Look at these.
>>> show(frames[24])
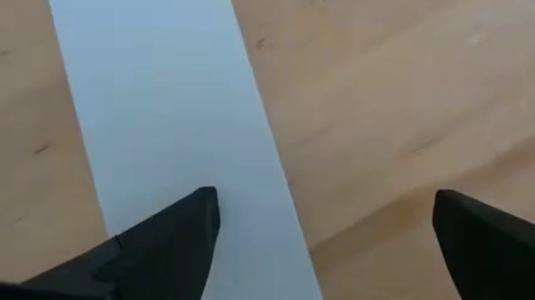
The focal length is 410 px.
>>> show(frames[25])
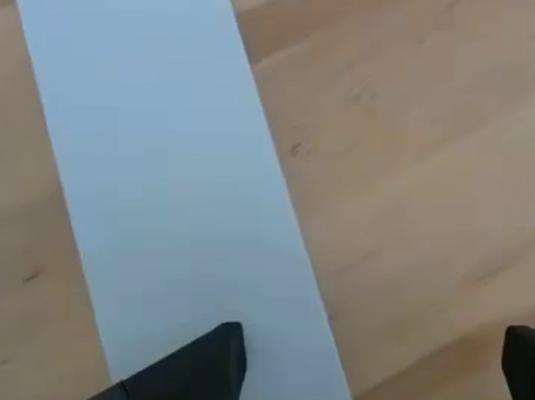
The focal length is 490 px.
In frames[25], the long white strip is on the left.
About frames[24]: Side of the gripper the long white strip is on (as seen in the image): left
